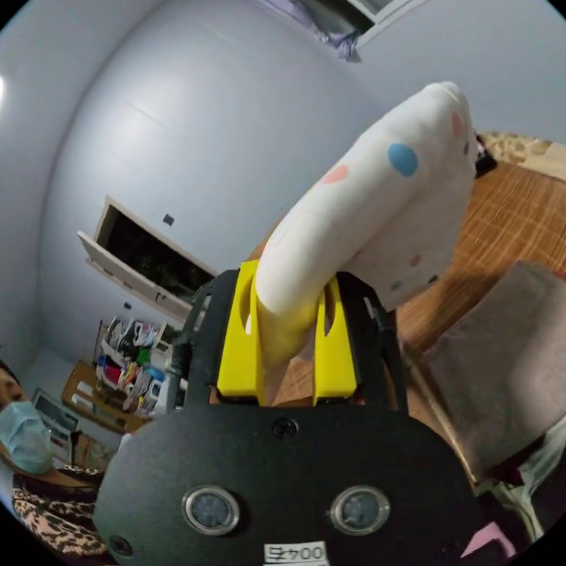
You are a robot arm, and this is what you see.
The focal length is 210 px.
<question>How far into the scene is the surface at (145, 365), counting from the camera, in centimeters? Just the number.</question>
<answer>278.1</answer>
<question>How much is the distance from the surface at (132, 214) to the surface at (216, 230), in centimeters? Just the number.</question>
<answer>117.8</answer>
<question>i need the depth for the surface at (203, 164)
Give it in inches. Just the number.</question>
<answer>77.5</answer>
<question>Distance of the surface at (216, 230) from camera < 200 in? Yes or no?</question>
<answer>Yes.</answer>
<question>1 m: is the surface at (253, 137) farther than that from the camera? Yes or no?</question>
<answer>Yes.</answer>
